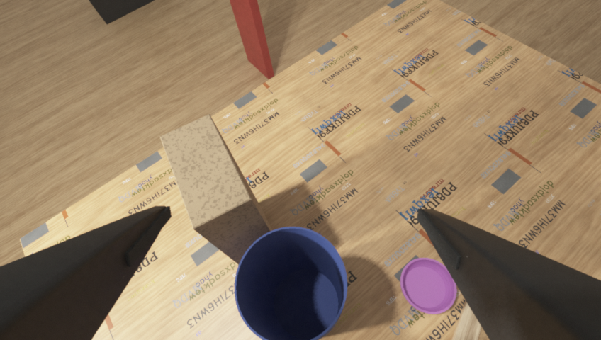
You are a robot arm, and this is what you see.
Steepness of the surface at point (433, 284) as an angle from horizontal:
0°
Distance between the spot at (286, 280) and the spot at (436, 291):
7.1 inches
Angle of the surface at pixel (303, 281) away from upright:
90°
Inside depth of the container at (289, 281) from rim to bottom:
6.1 inches
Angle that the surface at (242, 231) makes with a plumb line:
0°
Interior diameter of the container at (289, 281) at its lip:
3.3 inches
